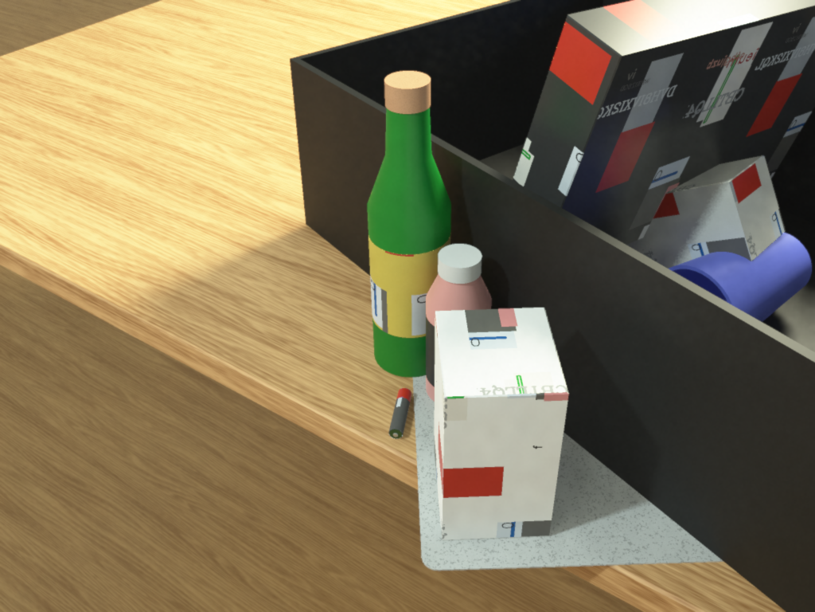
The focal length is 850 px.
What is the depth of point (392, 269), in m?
0.611
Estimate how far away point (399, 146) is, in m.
0.567
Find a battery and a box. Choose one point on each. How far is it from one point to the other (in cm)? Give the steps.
Battery: pixel (399, 413), depth ~ 62.4 cm
Box: pixel (715, 215), depth ~ 66.4 cm
Gap in the image plane ~ 28.7 cm
Depth gap = 66.4 - 62.4 = 4.0 cm
Total distance = sqrt(gap in the image plane**2 + depth gap**2) = sqrt(28.7**2 + 4.0**2) = 29.0 cm
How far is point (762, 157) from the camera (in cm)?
67.8
